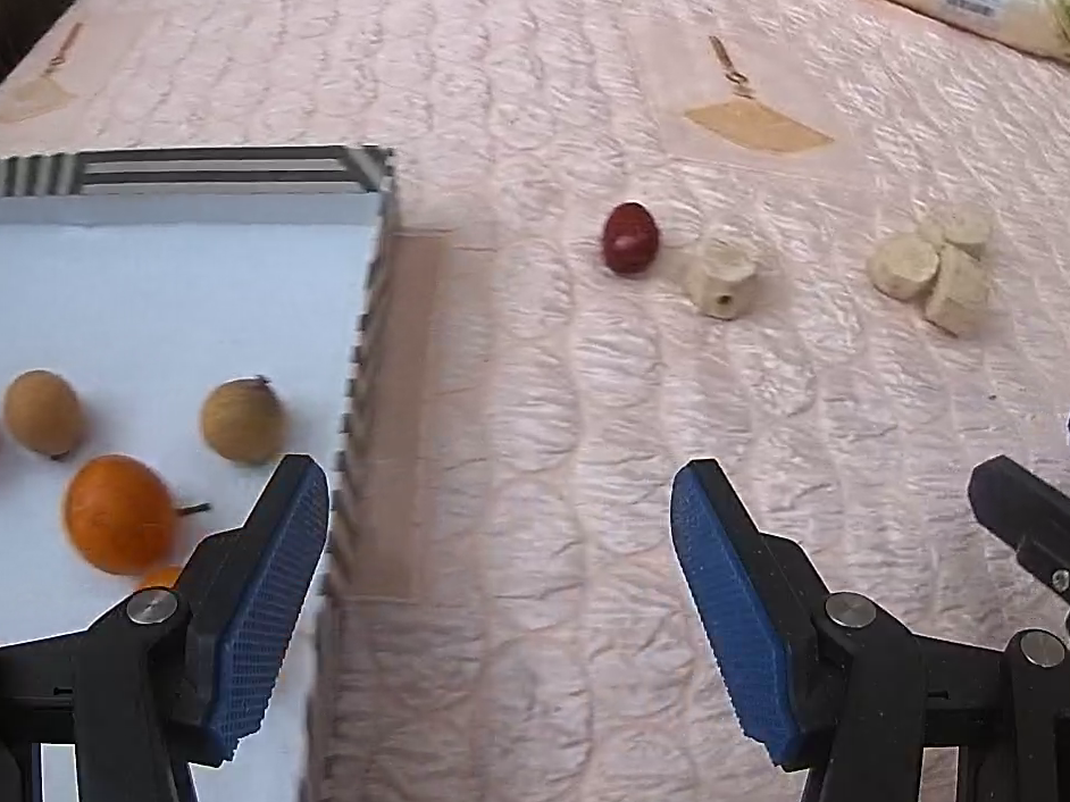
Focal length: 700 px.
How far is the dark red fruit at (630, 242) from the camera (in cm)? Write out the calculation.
Real span ≈ 2.6 cm
Edge pixels: (630, 202), (630, 274)
Span in the image = 274 - 202 = 72 px
Distance from the camera = focal length × real span / span in the image = 700 × 2.6 / 72 = 25.3 cm
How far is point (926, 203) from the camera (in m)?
0.281
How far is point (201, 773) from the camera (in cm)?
13.6
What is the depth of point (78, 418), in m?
0.185
